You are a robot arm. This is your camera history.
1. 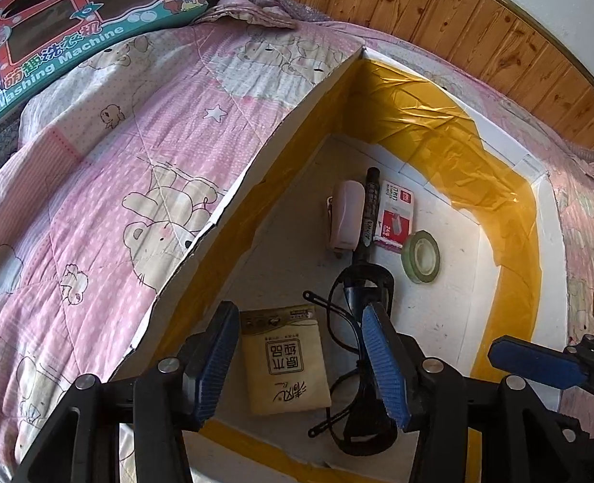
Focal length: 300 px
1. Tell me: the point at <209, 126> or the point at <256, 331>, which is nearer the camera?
The point at <256, 331>.
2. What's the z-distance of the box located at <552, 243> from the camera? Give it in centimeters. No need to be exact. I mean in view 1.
Approx. 17cm.
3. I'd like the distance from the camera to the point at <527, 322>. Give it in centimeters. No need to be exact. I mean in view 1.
Approx. 17cm.
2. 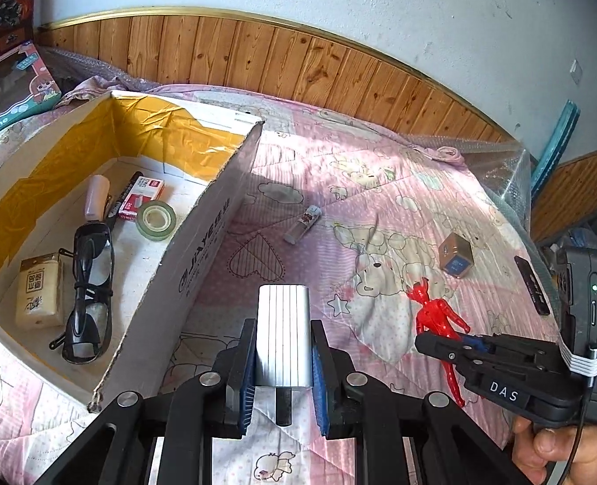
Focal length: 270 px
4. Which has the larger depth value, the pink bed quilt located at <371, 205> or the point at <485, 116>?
The point at <485, 116>.
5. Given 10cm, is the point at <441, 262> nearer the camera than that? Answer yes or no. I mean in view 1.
No.
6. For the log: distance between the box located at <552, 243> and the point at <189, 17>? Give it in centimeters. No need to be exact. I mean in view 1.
Approx. 52cm.
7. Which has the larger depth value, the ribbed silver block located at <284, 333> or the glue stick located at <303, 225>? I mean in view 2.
The glue stick.
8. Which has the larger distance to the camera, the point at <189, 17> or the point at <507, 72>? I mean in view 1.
The point at <507, 72>.
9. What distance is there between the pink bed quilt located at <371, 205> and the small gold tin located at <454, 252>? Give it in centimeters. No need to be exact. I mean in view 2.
Approx. 16cm.
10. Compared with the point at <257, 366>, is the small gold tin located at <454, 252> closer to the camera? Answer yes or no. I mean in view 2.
No.
